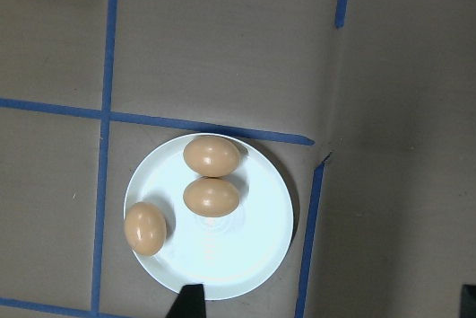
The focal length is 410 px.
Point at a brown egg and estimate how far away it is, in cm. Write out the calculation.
Pixel: (212, 155)
Edges: (184, 156), (239, 156)
Size in pixels = 239 − 184 = 55 px
Physical size ≈ 5.6 cm
Depth = focal length × physical size ÷ size in pixels = 410 × 5.6 ÷ 55 = 41.7 cm
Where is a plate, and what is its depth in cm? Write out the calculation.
Pixel: (229, 253)
Edges: (125, 196), (292, 235)
Size in pixels = √((292 − 125)² + (235 − 196)²) = 171 px
Physical size ≈ 18.3 cm
Depth = focal length × physical size ÷ size in pixels = 410 × 18.3 ÷ 171 = 43.9 cm
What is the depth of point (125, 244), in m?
0.467
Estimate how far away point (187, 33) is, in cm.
43.0
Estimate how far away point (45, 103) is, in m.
0.449
